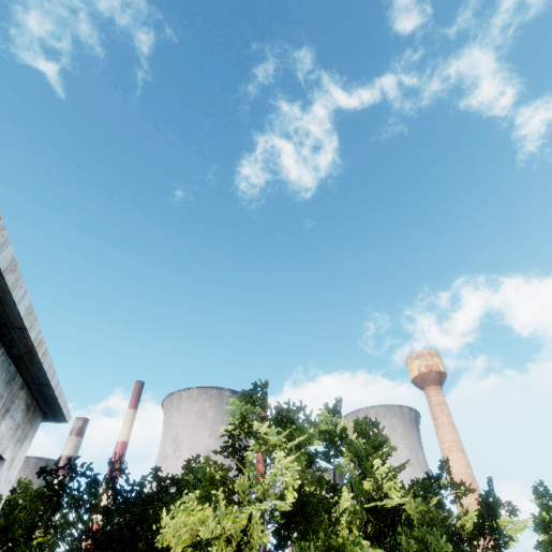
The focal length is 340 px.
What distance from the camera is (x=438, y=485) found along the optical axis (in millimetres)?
18694

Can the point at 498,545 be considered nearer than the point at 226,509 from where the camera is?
No

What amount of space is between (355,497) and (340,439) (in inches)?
96.4

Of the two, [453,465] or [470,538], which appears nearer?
[470,538]

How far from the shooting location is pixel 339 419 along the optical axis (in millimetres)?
15730

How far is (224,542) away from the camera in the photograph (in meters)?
8.57

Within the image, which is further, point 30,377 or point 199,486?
point 199,486

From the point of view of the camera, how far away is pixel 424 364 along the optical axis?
2663 inches

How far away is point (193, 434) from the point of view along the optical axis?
254 ft

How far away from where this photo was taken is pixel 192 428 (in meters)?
78.5

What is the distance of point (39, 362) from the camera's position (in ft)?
35.3

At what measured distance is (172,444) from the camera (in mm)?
77566

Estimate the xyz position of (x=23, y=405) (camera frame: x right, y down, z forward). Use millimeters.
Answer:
(-8079, 4225, 11600)

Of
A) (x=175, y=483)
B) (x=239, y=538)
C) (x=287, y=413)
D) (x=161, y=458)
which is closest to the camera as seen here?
(x=239, y=538)

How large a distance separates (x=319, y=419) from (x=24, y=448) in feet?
36.9

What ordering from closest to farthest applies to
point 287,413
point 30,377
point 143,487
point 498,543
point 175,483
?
point 143,487, point 30,377, point 287,413, point 498,543, point 175,483

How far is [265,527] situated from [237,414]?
3.77 meters

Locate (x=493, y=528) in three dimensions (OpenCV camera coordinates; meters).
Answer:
(10.60, 12.29, 15.51)

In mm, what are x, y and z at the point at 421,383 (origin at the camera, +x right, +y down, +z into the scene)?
(30086, 22054, 67350)

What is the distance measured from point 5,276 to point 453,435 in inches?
2762

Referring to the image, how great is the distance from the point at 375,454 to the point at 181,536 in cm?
906

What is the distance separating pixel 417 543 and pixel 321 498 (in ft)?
14.5

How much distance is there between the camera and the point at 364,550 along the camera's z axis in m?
8.85
